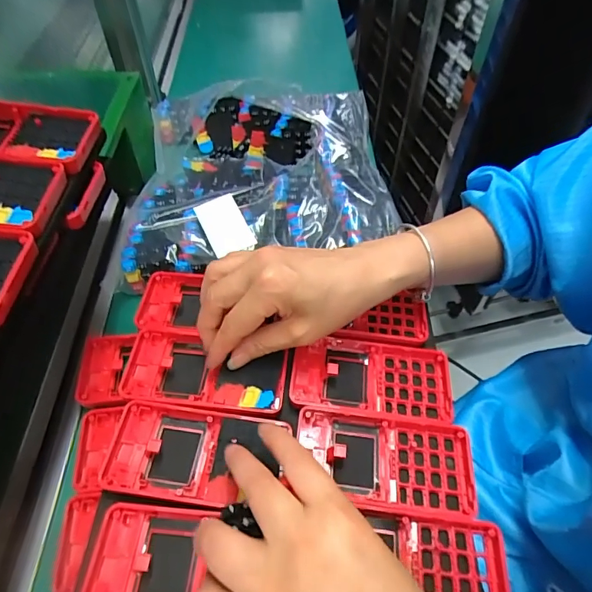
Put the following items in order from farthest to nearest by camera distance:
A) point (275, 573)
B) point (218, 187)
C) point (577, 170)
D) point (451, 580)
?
point (218, 187) > point (577, 170) > point (451, 580) > point (275, 573)

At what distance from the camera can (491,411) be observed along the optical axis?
39.9 centimetres

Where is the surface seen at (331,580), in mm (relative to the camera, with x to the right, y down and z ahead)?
(15, 118, 180)

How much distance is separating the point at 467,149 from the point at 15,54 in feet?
3.264

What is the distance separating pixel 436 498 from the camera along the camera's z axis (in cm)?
29.6

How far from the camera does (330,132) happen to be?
54.4 centimetres

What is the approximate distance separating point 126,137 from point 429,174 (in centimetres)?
56.7

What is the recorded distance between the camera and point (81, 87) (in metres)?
0.498

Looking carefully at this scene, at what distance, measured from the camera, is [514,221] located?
364 mm

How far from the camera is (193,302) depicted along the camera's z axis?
39.9cm

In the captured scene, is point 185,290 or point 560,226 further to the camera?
point 185,290

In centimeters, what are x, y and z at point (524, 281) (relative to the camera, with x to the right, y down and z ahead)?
(21.5, -1.3, 40.9)

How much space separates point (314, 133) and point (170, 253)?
25.4 centimetres

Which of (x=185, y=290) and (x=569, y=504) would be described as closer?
(x=569, y=504)

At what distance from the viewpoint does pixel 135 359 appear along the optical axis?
349 mm

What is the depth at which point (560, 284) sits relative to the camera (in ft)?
1.149

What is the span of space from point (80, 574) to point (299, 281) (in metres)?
0.244

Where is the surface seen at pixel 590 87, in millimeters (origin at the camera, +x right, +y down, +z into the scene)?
(452, -321, 668)

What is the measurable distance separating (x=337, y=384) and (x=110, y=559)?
0.192m

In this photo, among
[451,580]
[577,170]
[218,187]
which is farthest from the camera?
[218,187]

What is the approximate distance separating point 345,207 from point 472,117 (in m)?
0.339

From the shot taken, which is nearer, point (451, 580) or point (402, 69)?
point (451, 580)

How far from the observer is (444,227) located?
0.365m
